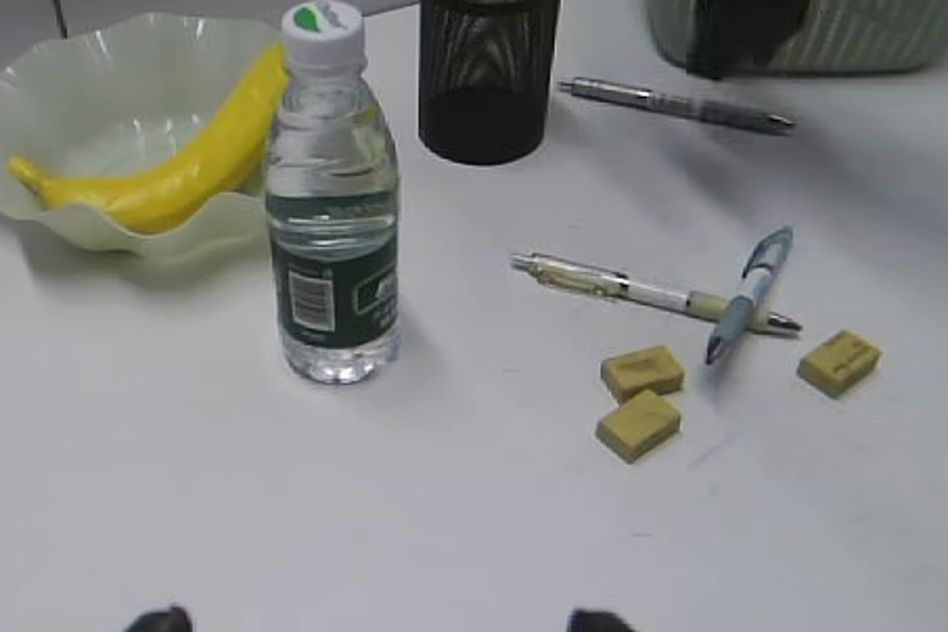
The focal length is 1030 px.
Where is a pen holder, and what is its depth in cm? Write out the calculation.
Pixel: (488, 59)
Edges: (419, 54), (553, 54)
Size in the image = 553 - 419 = 134 px
Actual size ≈ 7.6 cm
Depth = focal length × actual size / size in the image = 1030 × 7.6 / 134 = 58.4 cm
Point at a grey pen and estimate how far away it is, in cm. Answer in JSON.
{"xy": [676, 103], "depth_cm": 64.8}
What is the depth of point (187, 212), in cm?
55.9
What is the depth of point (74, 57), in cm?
62.6
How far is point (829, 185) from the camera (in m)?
0.588
